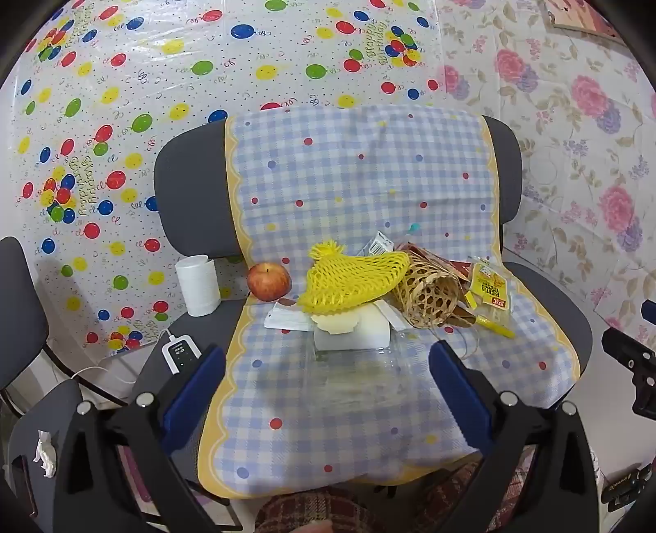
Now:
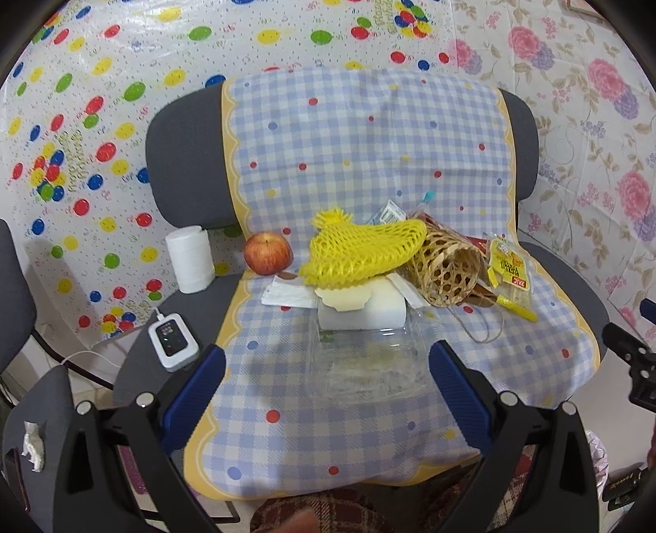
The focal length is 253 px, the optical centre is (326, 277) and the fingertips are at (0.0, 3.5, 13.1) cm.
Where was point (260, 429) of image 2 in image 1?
[265, 435]
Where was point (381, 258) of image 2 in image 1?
[367, 289]
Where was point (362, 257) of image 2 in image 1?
[350, 289]
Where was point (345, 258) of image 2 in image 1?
[336, 290]
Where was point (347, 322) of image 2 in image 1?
[338, 343]
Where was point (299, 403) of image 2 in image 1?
[298, 412]
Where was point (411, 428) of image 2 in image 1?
[394, 433]
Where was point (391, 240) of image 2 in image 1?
[377, 272]
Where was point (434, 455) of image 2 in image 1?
[417, 458]
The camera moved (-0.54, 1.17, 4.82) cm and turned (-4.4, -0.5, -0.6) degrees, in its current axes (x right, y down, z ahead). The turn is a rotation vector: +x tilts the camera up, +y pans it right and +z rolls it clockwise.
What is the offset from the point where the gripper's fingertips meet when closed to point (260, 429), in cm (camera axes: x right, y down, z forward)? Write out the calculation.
Match in image 1: (265, 435)
Lens distortion: too large to triangulate
Depth by eye ≈ 21.8 cm
Right of the camera ≈ -6.8 cm
Down from the camera ≈ 15.5 cm
Offset = (right, down, depth) - fingertips = (-6.8, 15.5, 21.8) - (0.0, 3.5, 13.1) = (-6.8, 12.0, 8.7) cm
Would closing now pinch that exact spot? no
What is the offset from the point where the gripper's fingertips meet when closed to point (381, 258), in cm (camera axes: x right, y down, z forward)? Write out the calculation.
Match in image 1: (367, 289)
Lens distortion: too large to triangulate
Depth by eye ≈ 26.4 cm
Right of the camera = (x - centre x) · depth / focal length = (381 - 326) · 26.4 / 253 = 5.7 cm
Down from the camera = (y - centre y) · depth / focal length = (258 - 277) · 26.4 / 253 = -2.0 cm
Offset = (right, down, depth) - fingertips = (5.7, -2.0, 26.4) - (0.0, 3.5, 13.1) = (5.7, -5.5, 13.3) cm
Would closing now pinch that exact spot? no
